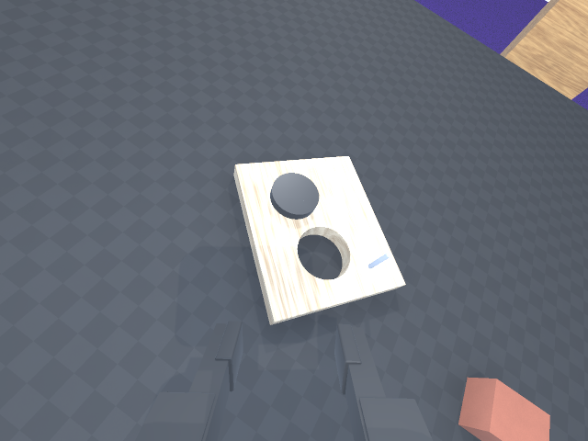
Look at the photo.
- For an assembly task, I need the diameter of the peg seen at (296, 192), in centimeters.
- 4.4 cm
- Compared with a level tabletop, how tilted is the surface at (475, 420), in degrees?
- 90 deg
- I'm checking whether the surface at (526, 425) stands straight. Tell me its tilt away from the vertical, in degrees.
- 90 deg
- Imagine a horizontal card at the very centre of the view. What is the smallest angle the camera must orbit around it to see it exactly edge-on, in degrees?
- 59 deg
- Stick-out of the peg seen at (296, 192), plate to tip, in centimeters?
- 0.9 cm
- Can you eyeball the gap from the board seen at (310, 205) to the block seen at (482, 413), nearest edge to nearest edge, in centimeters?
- 9.3 cm
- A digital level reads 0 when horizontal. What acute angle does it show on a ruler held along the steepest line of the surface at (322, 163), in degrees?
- 0 deg
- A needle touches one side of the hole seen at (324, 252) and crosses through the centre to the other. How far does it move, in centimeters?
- 4.9 cm
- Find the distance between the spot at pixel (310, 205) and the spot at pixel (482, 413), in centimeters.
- 20.8 cm
